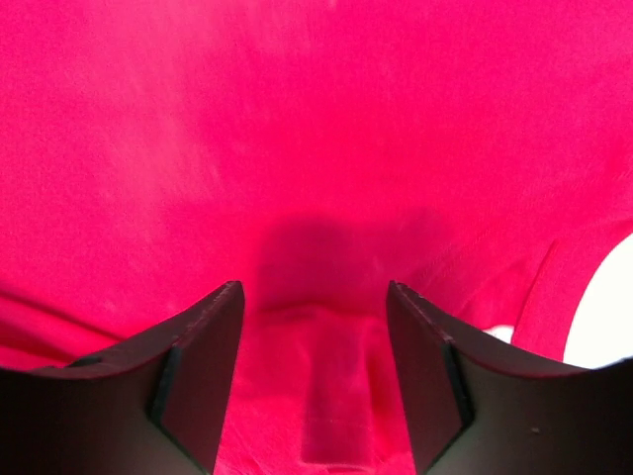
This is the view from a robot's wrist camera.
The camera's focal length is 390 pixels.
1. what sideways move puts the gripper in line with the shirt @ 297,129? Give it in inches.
left: 0.3
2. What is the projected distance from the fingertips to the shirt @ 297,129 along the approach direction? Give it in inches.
2.2
